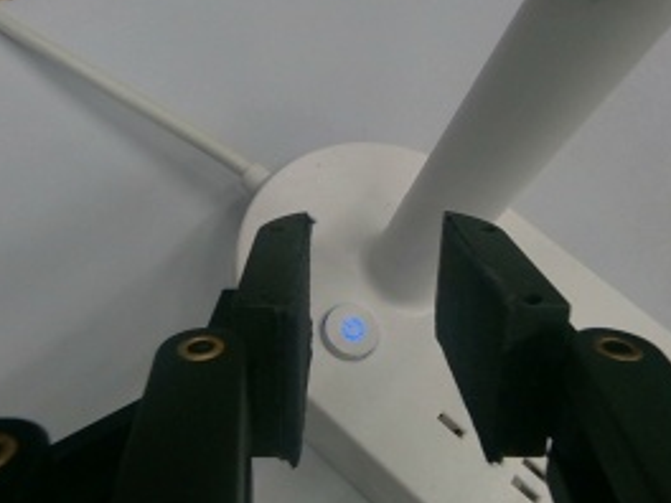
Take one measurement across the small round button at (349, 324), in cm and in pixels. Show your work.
Physical size: about 1.5 cm
Edges: (349, 306), (349, 359)
Apparent size = 359 - 306 = 53 px
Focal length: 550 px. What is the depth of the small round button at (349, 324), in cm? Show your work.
Depth = focal length * physical size / apparent size = 550 * 1.5 / 53 = 15.6 cm
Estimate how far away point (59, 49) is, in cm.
21.3
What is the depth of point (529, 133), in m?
0.104
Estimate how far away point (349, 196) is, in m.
0.178
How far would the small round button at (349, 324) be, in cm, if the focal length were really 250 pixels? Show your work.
Depth = focal length * physical size / apparent size = 250 * 1.5 / 53 = 7.1 cm
